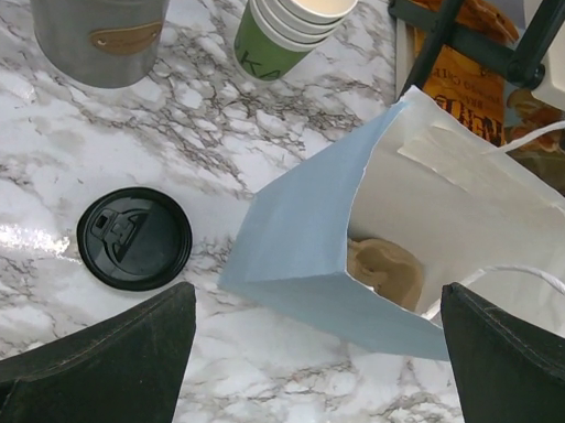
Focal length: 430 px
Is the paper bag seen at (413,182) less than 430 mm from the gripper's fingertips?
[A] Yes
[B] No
[A]
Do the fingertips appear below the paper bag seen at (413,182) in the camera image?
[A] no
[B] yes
[B]
